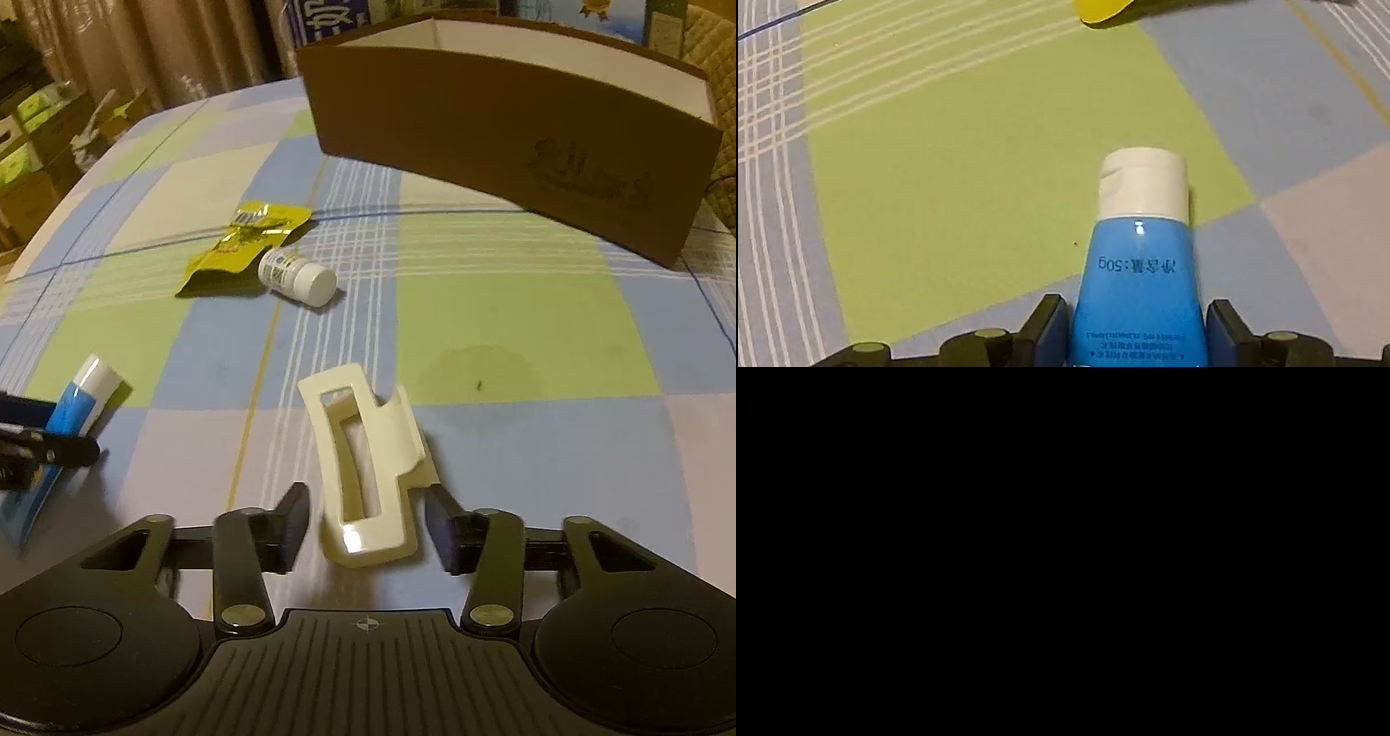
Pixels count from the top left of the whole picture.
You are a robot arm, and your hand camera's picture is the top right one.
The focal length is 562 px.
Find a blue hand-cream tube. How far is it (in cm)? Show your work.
Pixel: (1137, 338)
Edge pixels: (1076, 303), (1200, 308)
Apparent span = √((1200 - 1076)² + (308 - 303)²) = 124 px
Real span ≈ 3.3 cm
Depth = focal length × real span / apparent span = 562 × 3.3 / 124 = 15.0 cm
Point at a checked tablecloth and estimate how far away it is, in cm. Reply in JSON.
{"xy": [929, 165], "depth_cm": 19.6}
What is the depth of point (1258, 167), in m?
0.20
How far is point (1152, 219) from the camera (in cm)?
15.5
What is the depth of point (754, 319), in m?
0.16
